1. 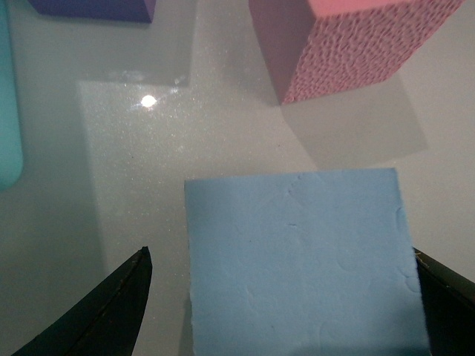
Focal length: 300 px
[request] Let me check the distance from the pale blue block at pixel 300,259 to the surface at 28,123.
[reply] Best guess: 143 mm.
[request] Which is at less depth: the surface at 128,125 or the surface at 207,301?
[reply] The surface at 207,301.
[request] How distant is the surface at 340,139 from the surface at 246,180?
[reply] Looks like 88 mm.
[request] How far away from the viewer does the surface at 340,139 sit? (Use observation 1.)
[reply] 148 mm.
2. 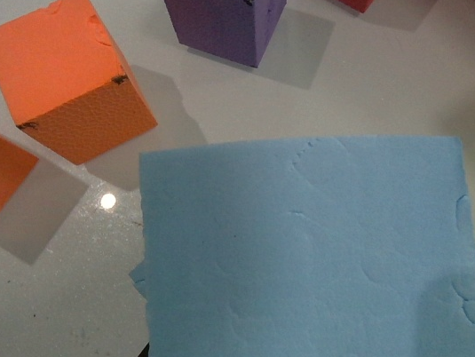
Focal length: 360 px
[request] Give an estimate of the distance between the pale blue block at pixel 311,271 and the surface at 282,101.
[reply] ~190 mm
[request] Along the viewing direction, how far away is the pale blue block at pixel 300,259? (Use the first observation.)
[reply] Somewhere near 73 mm.
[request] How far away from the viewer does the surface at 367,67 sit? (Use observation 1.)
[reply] 132 mm, roughly.
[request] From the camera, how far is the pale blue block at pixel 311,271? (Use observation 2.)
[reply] 57 mm, roughly.
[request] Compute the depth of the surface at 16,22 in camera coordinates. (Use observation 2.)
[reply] I'd estimate 188 mm.
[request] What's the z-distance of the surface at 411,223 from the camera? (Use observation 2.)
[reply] It's roughly 59 mm from the lens.
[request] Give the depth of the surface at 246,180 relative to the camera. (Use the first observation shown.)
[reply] Somewhere near 78 mm.
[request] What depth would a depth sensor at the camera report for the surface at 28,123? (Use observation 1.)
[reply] Approximately 142 mm.
